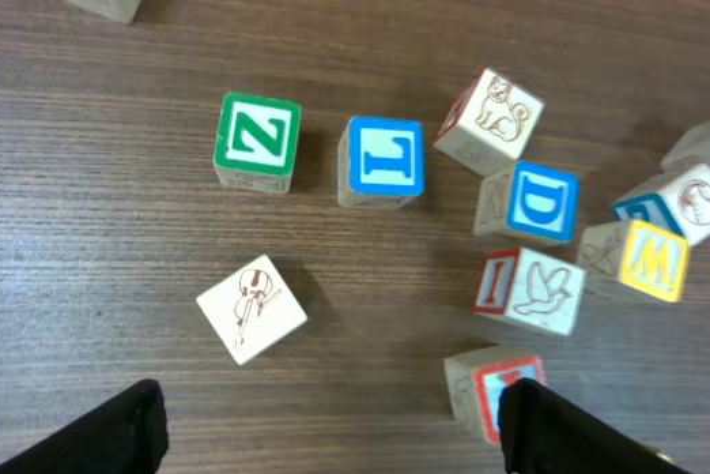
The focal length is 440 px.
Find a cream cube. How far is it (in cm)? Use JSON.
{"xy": [250, 307], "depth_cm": 16.4}
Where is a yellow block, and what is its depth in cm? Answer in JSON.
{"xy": [656, 247], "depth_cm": 18.8}
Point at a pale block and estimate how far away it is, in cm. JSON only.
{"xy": [483, 369], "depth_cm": 17.2}
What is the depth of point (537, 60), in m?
0.227
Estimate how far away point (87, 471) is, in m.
0.067
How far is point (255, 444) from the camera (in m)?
0.185
